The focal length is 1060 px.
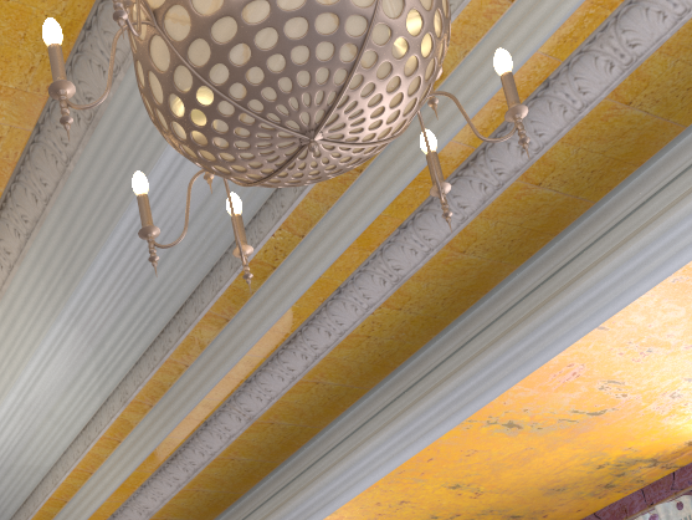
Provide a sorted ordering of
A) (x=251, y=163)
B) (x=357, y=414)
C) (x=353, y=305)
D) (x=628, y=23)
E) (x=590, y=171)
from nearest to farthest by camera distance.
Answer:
(x=251, y=163), (x=628, y=23), (x=590, y=171), (x=353, y=305), (x=357, y=414)

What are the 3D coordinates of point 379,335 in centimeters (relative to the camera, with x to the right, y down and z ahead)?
(16, 34, 517)

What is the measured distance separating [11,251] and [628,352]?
3100mm

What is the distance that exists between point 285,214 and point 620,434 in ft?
6.47

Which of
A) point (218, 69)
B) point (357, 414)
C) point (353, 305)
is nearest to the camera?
point (218, 69)

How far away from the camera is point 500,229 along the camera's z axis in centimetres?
467

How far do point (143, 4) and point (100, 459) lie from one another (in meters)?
4.37

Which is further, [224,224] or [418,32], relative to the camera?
[224,224]

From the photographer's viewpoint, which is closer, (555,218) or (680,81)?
(680,81)

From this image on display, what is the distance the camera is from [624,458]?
564 cm

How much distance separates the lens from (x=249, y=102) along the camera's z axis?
7.81 feet

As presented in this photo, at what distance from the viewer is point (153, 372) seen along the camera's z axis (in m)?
5.64

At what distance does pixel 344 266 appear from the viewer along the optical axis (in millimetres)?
4820

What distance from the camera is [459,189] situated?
177 inches

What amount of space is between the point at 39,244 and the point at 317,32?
11.6 feet

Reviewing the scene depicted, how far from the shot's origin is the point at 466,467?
5.29 metres

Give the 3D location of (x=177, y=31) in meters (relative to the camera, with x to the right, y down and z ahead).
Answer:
(-0.34, -0.44, 2.36)

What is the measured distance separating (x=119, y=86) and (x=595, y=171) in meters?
1.97

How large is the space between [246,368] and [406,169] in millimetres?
1433

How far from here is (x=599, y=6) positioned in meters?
3.93

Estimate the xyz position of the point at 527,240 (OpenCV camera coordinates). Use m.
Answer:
(0.75, -0.06, 4.79)

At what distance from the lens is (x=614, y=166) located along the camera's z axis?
4.49 metres

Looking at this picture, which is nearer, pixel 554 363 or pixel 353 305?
pixel 554 363
